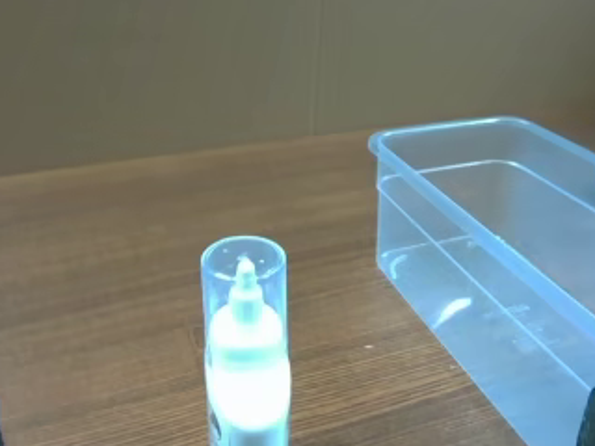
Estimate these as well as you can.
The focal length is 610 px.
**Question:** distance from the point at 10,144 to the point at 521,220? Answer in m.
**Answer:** about 0.457 m

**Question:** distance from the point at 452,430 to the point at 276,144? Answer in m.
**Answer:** about 0.398 m

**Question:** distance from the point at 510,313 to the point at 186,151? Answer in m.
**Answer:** about 0.414 m

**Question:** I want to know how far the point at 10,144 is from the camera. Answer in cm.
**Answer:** about 56.2 cm

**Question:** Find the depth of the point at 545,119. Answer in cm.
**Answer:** about 72.9 cm

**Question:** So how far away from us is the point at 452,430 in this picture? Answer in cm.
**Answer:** about 32.1 cm

